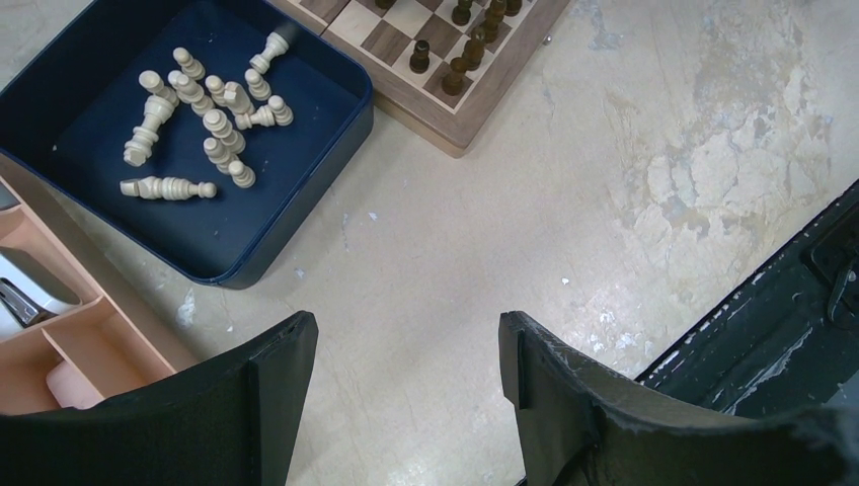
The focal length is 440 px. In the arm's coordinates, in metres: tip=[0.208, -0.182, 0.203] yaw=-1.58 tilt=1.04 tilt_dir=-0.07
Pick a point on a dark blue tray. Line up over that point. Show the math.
Dark blue tray: at (73, 101)
Spot straight below the gripper: (397, 331)
Offset right in the image ≈ -0.241 m
Offset up in the image ≈ 0.162 m
Image right, in the arm's axes = (cos(yaw), sin(yaw)) = (cos(-1.58), sin(-1.58)) = (-0.009, -1.000)
Image up, in the arm's axes = (-sin(yaw), cos(yaw)) = (1.000, -0.009)
Move = offset right · image right + offset up · image up = -0.241 · (-0.009, -1.000) + 0.162 · (1.000, -0.009) = (0.164, 0.240) m
Goal = tip + move = (0.208, -0.182) + (0.164, 0.240) = (0.372, 0.058) m
Distance to move = √(0.164² + 0.240²) = 0.291 m
Lined up before moving (within 0.02 m)? 0.291 ≥ 0.02, so no
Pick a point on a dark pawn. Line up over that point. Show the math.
Dark pawn: at (418, 61)
Spot straight below the gripper: (397, 331)
Offset right in the image ≈ 0.010 m
Offset up in the image ≈ 0.206 m
Image right, in the arm's axes = (cos(yaw), sin(yaw)) = (cos(-1.58), sin(-1.58)) = (-0.009, -1.000)
Image up, in the arm's axes = (-sin(yaw), cos(yaw)) = (1.000, -0.009)
Move = offset right · image right + offset up · image up = 0.010 · (-0.009, -1.000) + 0.206 · (1.000, -0.009) = (0.206, -0.012) m
Goal = tip + move = (0.208, -0.182) + (0.206, -0.012) = (0.414, -0.194) m
Distance to move = √(0.206² + (-0.012)²) = 0.206 m
Lined up before moving (within 0.02 m)? 0.206 ≥ 0.02, so no
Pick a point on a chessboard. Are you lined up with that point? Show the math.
Chessboard: at (371, 32)
Spot straight below the gripper: (397, 331)
Offset right in the image ≈ -0.028 m
Offset up in the image ≈ 0.232 m
Image right, in the arm's axes = (cos(yaw), sin(yaw)) = (cos(-1.58), sin(-1.58)) = (-0.009, -1.000)
Image up, in the arm's axes = (-sin(yaw), cos(yaw)) = (1.000, -0.009)
Move = offset right · image right + offset up · image up = -0.028 · (-0.009, -1.000) + 0.232 · (1.000, -0.009) = (0.232, 0.026) m
Goal = tip + move = (0.208, -0.182) + (0.232, 0.026) = (0.440, -0.156) m
Distance to move = √(0.232² + 0.026²) = 0.233 m
Lined up (within 0.02 m)? 0.233 ≥ 0.02, so no
